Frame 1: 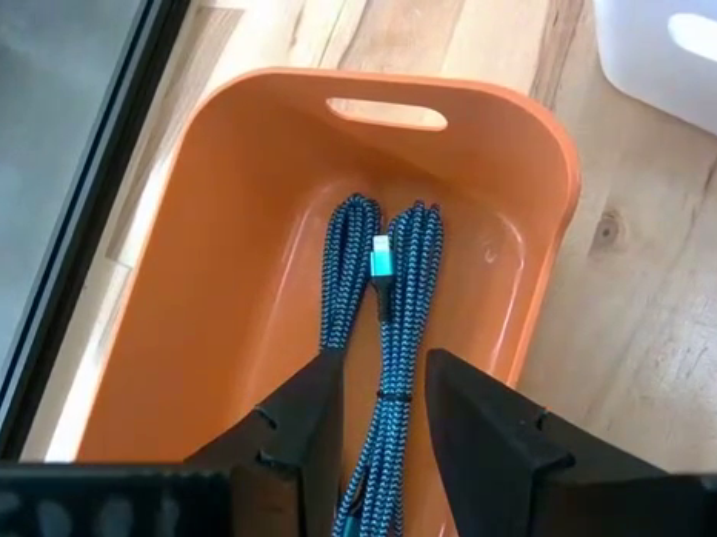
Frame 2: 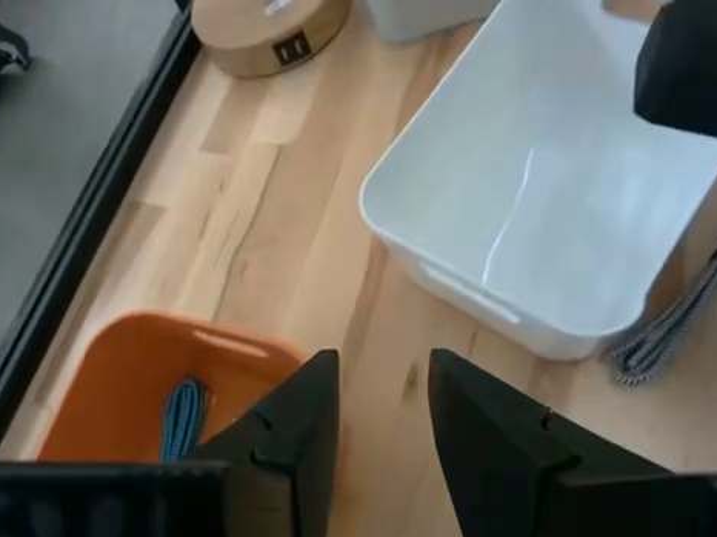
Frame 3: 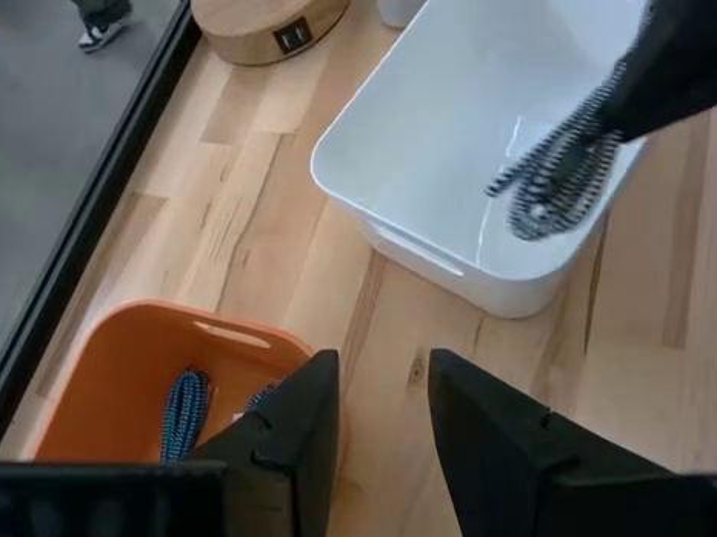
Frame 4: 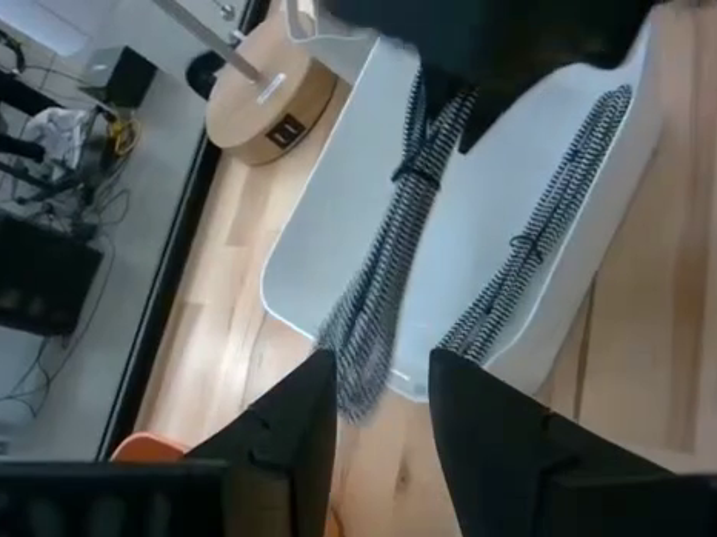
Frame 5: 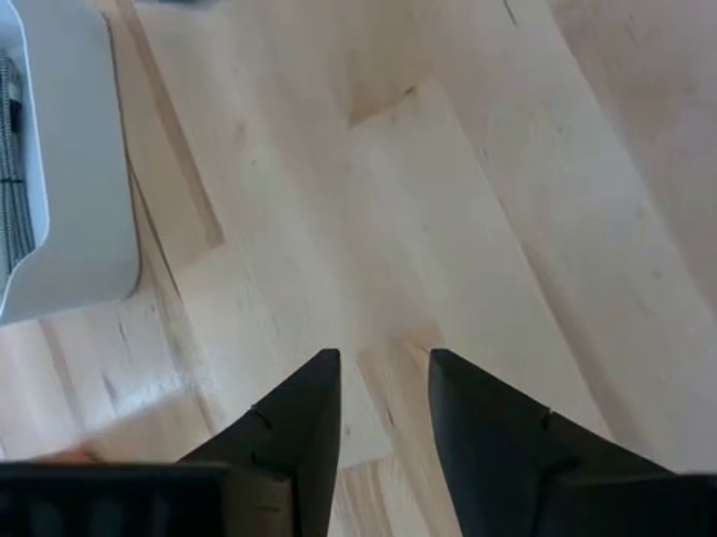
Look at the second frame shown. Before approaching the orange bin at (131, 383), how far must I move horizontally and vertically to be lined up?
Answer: 12.9 cm to the left, 9.9 cm down
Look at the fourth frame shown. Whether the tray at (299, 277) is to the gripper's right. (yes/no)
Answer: No
